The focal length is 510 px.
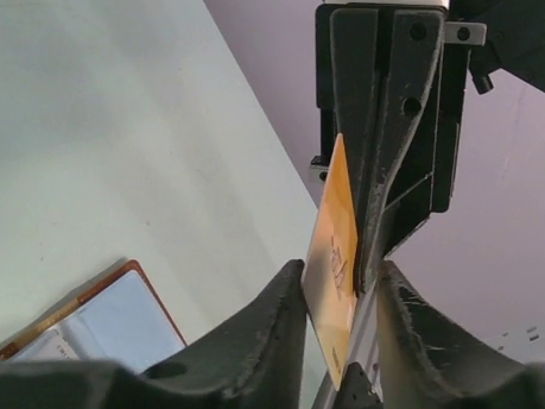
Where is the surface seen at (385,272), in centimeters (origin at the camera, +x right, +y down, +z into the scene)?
(2.9, 1.8, 12.8)

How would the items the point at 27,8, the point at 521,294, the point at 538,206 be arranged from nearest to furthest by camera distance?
the point at 27,8
the point at 538,206
the point at 521,294

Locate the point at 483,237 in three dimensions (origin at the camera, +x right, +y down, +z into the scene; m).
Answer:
(0.299, 0.046, 0.689)

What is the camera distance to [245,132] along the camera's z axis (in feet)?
1.96

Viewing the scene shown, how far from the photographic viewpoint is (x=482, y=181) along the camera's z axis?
26.24 inches

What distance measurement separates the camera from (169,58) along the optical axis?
52.4cm

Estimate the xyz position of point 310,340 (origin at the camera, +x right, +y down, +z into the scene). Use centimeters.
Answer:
(4.0, 13.9, 51.8)

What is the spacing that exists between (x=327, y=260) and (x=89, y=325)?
0.662 feet

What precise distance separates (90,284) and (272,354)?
10.81 inches

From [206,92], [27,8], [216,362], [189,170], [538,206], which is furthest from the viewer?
[538,206]

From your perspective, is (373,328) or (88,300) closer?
(88,300)

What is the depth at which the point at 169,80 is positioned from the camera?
507 mm

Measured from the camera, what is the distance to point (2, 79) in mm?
344

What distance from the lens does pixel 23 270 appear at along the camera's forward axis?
29.9cm

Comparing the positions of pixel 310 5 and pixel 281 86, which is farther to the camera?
pixel 281 86

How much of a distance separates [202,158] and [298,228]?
165 millimetres

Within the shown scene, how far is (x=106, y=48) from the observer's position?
1.465ft

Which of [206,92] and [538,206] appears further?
[538,206]

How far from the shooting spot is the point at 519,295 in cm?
69.6

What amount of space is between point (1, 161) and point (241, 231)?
0.23m

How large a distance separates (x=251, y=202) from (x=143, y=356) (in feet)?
0.80

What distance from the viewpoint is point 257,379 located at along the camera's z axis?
0.226 feet

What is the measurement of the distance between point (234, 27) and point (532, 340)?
21.39 inches
